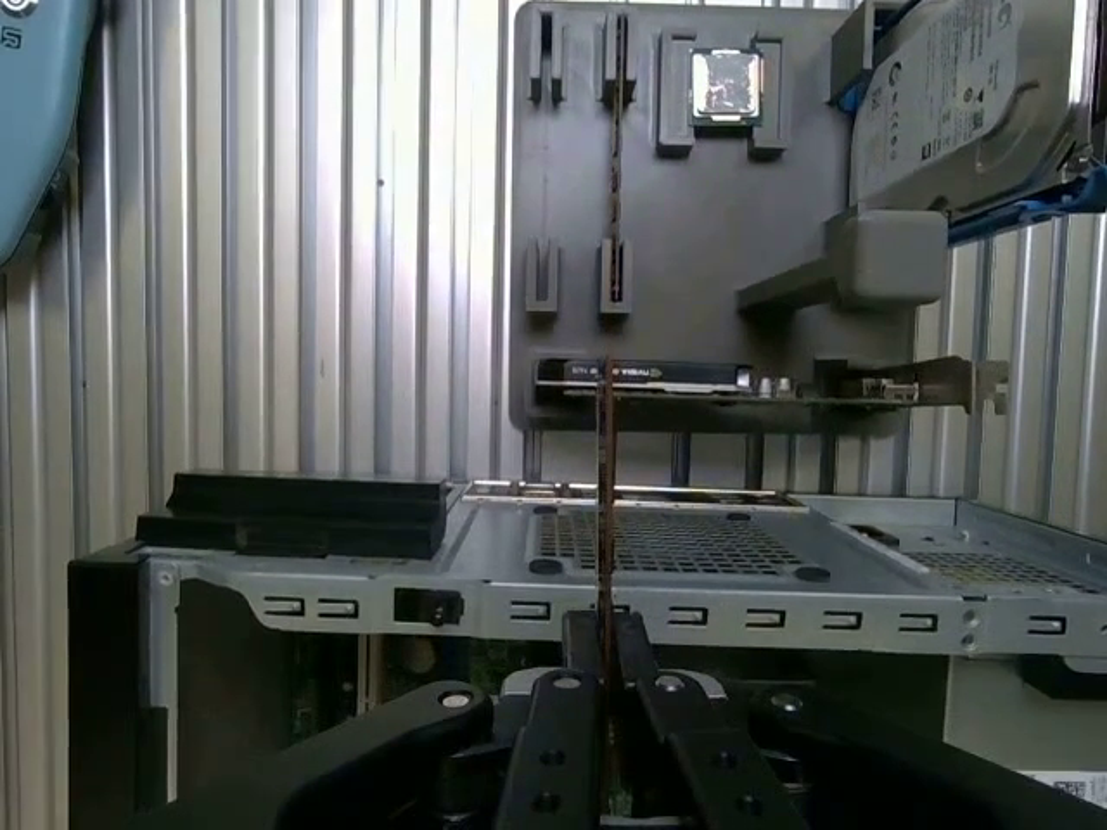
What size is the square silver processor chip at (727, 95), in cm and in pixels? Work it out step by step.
Real span ≈ 3.5 cm
Endpoints: (727, 49), (727, 123)
Span in the image = 123 - 49 = 74 px
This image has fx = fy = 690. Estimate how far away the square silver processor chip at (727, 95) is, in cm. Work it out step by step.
Distance = focal length × real span / span in the image = 690 × 3.5 / 74 = 32.6 cm
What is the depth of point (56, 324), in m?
0.348
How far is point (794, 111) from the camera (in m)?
0.341
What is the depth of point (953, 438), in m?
0.363
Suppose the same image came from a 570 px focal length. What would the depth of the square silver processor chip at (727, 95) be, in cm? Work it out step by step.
Distance = focal length × real span / span in the image = 570 × 3.5 / 74 = 27.0 cm
